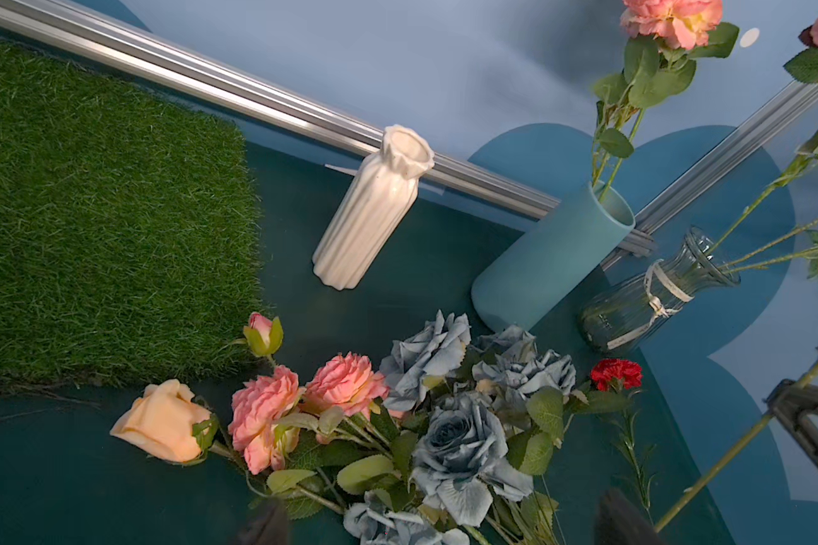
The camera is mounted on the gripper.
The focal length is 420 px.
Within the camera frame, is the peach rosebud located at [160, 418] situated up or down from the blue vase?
Down
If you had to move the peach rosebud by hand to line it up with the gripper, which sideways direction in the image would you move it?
Right
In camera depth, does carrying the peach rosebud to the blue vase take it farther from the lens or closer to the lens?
Farther
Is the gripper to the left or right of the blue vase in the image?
Left
